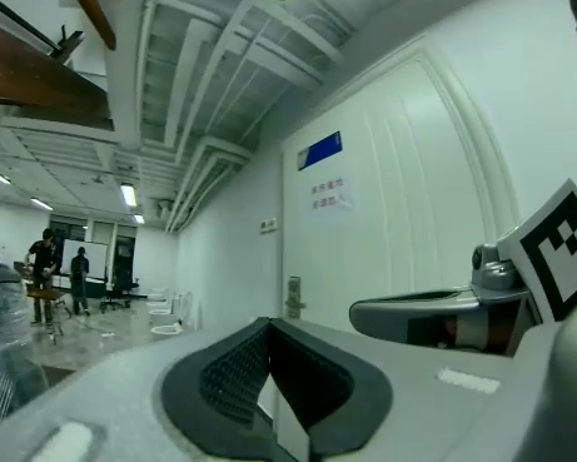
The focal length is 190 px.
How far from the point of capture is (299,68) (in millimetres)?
906

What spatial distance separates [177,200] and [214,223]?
94.5 centimetres

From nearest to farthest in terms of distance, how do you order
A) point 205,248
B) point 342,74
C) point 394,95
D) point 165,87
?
point 394,95 < point 342,74 < point 165,87 < point 205,248

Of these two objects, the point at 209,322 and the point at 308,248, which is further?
the point at 209,322

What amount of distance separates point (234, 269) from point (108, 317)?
3609 mm

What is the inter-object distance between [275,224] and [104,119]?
1.886m

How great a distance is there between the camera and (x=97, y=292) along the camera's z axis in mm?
2831

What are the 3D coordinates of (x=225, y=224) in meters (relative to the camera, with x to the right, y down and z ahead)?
(-0.660, -0.066, 1.921)

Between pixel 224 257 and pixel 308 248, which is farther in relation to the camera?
pixel 224 257

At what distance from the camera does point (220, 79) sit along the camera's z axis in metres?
1.127

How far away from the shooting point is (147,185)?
2509 mm

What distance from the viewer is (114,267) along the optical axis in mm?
2987

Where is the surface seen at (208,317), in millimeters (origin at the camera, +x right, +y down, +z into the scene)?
(-941, 1051, 2028)

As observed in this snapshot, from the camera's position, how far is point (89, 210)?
2.549m

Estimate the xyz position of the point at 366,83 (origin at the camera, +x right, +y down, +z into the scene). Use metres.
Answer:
(0.391, -0.704, 0.748)

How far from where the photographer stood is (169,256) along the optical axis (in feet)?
11.644

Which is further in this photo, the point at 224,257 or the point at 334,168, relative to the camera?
the point at 224,257

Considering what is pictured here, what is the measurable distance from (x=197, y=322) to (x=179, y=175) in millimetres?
2156

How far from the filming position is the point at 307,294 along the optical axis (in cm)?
87.2

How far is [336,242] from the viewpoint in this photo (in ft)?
2.626

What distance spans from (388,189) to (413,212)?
0.125 meters

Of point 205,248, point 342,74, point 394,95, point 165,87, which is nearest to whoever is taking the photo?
point 394,95

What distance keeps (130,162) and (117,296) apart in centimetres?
316.1
